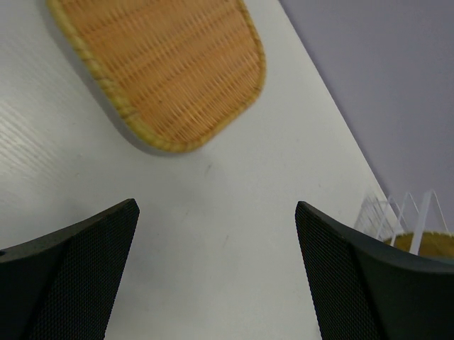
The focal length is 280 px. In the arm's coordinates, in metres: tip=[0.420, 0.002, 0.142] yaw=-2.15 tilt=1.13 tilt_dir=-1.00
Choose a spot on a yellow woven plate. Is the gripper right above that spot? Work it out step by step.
Yellow woven plate: pixel (177, 65)
Where the gripper would land: (125, 199)
Gap right in the image: about 0.040 m
Gap up in the image: about 0.131 m
Image right, in the arm's axes = (cos(yaw), sin(yaw)) = (cos(-2.15), sin(-2.15)) = (-0.547, -0.837)
Image up, in the arm's axes = (-sin(yaw), cos(yaw)) = (0.837, -0.547)
Move = gap right * image right + gap up * image up = 0.040 * (-0.547, -0.837) + 0.131 * (0.837, -0.547) = (0.088, -0.105) m
Goal = tip + move = (0.420, 0.002) + (0.088, -0.105) = (0.508, -0.103) m
Distance to move = sqrt(0.088^2 + (-0.105)^2) = 0.137 m
Lined up (within 0.02 m)? 0.137 >= 0.02, so no
